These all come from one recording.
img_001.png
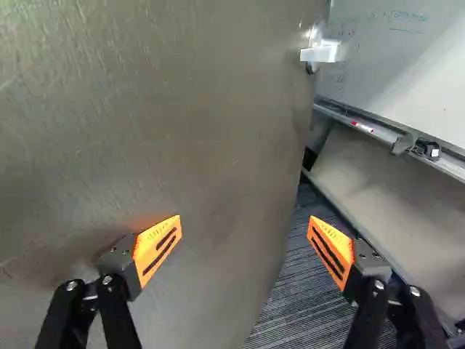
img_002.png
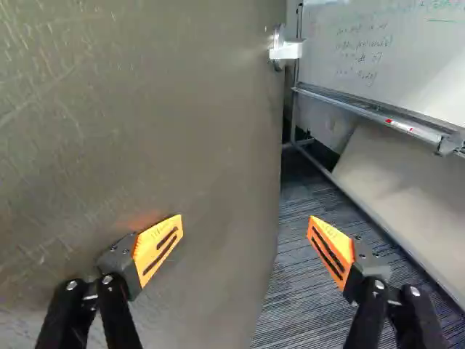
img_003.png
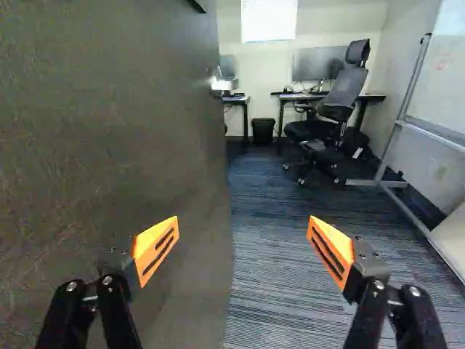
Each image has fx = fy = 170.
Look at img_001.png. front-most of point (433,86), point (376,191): Point (433,86).
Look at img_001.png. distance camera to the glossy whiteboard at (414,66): 60 cm.
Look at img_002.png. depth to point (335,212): 125 cm.
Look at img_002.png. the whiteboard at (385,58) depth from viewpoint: 78 cm.
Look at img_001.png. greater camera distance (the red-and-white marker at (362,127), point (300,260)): Point (300,260).
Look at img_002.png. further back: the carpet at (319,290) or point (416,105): The carpet at (319,290).
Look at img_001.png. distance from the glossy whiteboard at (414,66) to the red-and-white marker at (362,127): 27 cm.
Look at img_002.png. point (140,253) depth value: 12 cm.
